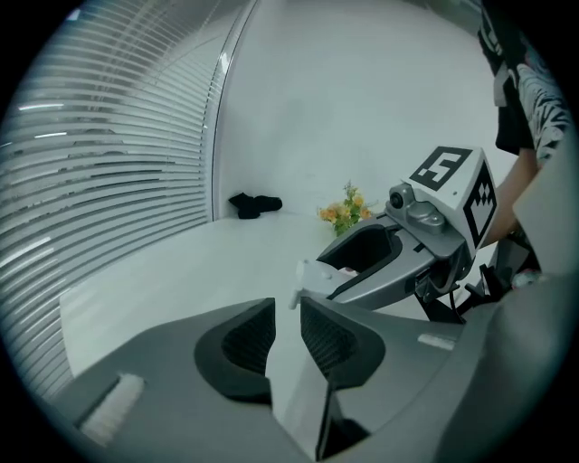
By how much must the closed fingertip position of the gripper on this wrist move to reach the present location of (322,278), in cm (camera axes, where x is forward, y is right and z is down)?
(1.7, 2.3, -0.6)

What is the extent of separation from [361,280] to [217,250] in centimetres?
30.1

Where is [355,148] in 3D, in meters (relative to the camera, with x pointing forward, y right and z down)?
(0.548, 0.302, -0.383)

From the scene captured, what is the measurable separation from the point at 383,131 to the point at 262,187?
2.207ft

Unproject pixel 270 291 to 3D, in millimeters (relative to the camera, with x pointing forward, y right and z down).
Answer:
(205, -31, 98)

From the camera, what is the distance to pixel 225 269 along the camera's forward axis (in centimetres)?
24.0

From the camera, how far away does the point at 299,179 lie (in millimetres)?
661

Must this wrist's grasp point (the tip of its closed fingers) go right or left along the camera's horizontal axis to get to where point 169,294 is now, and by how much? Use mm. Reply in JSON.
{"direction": "left", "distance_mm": 194}

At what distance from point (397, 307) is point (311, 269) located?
0.607ft

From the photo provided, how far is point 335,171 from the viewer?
60.7 cm

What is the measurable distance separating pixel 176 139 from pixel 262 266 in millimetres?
440

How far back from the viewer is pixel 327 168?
0.611m

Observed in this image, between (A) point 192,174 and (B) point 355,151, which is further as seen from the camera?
(B) point 355,151

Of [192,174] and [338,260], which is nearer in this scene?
[338,260]

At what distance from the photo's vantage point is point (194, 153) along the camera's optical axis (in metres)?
0.364

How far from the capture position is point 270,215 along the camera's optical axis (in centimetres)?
63.0

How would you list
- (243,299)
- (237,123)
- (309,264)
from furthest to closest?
1. (237,123)
2. (243,299)
3. (309,264)

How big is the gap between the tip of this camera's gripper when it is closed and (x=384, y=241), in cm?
10.7

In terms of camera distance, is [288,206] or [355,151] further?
[288,206]

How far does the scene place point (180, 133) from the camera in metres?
0.291

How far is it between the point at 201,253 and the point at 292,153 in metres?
0.600

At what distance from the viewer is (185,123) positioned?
0.966 feet

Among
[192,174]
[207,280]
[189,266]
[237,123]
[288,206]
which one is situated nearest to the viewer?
[207,280]

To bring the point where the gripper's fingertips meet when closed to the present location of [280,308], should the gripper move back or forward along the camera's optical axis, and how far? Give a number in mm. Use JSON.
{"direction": "forward", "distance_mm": 67}

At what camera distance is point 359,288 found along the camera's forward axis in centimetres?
9.7

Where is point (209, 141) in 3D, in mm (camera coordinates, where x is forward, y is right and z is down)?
(389, -286, -314)

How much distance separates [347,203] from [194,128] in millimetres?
596
